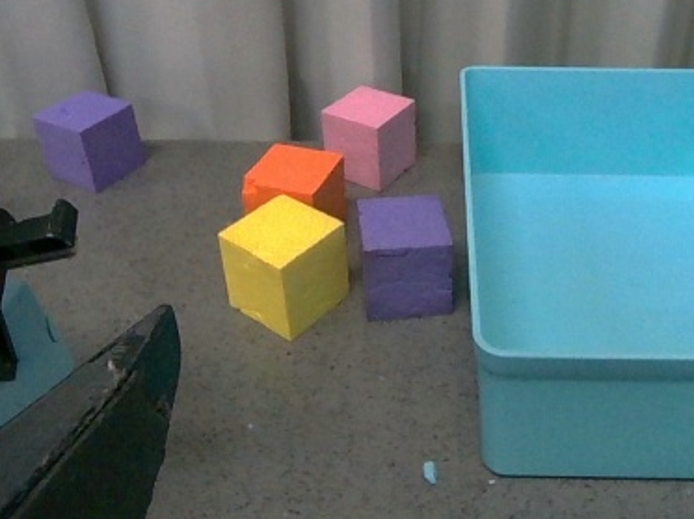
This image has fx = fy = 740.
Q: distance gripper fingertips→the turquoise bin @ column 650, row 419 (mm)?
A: 301 millimeters
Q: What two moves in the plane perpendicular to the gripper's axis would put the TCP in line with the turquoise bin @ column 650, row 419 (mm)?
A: 109 millimeters right; 221 millimeters down
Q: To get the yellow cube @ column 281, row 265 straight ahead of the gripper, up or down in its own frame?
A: down
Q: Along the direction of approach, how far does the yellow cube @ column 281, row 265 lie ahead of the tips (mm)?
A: 287 millimeters
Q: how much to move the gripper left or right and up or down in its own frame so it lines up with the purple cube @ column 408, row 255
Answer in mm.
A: 9 millimeters left; 222 millimeters down
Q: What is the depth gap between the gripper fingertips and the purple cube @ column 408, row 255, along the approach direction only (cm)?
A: 30.6 centimeters
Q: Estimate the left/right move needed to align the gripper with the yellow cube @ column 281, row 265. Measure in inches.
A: 3.4 inches left
